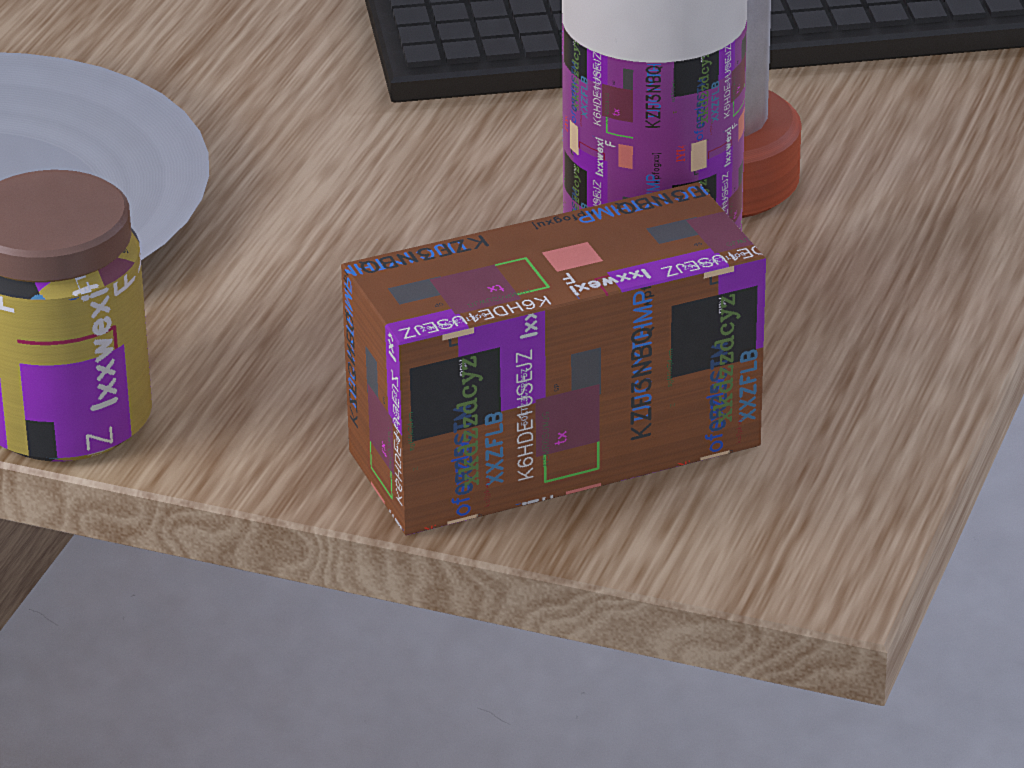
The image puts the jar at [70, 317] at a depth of 1.54 m.
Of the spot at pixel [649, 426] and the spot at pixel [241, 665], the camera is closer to the spot at pixel [649, 426].
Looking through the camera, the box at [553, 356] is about 1.52 m away.
